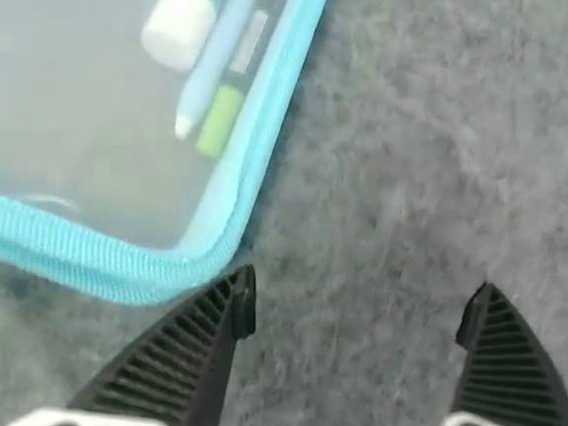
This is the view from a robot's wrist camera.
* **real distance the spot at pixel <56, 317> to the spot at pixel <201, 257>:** 1.9 inches
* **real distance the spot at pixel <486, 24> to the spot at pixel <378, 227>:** 4.7 inches
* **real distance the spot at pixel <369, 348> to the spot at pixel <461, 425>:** 3.4 inches
